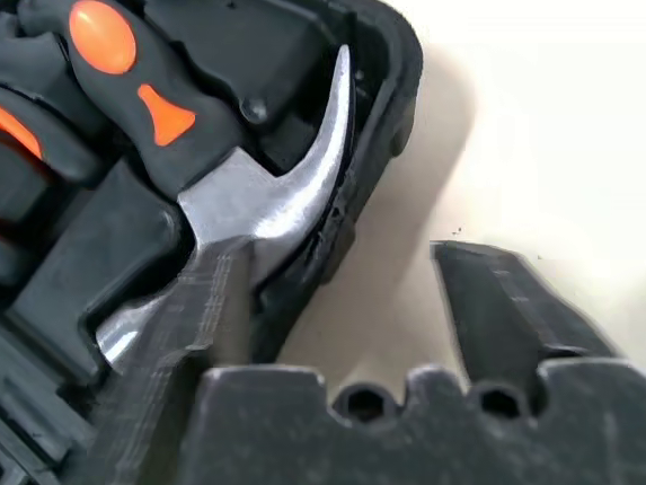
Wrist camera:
**How much distance separates the camera from pixel 237,15? Tell me briefly.**
I'd estimate 13.6cm.

**What is the distance between the camera and pixel 34,346? Tell me briefly.**
11.7cm from the camera.

**Looking at this photo, what's the depth of pixel 541,235? Tell me briefly.**
Estimated at 11.7cm.

**Please verify whether the lens is less than 20cm from pixel 370,44. (Y/N)**
Y

**Depth to pixel 8,369, please. Tell me briefly.**
Close to 11.4cm.

**How far is pixel 541,235 from pixel 34,346? Tell me briefly.**
Just about 13.8cm.

**Give me the direct distance from pixel 237,15 to pixel 8,369. Tell me briefly.**
Somewhere around 12.0cm.

**How far does the camera sit from pixel 43,288? Tell me briefly.**
Pixel 43,288 sits about 12.1cm away.

